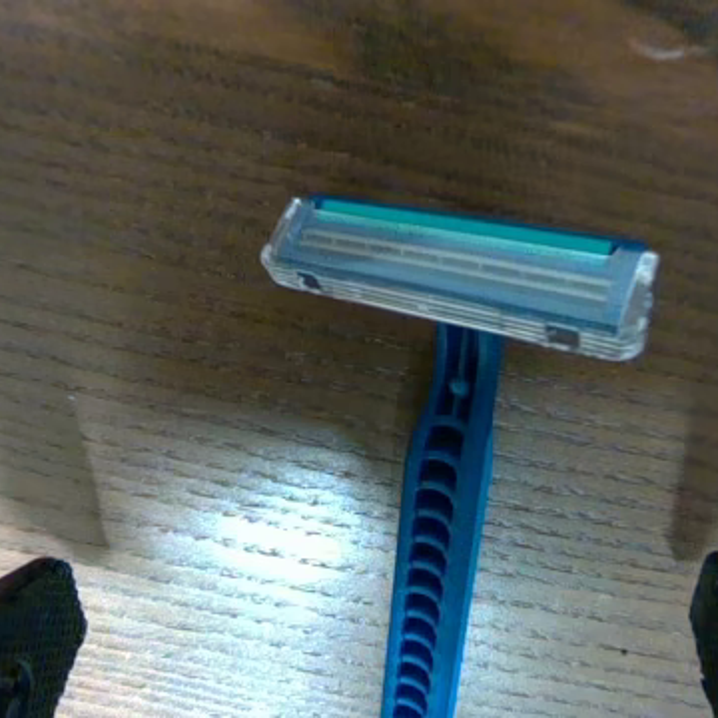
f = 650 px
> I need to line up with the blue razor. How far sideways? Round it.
2 cm to the right or so.
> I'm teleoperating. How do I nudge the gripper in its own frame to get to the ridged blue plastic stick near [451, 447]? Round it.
Looks like 1 cm to the right, 2 cm up and 1 cm forward.
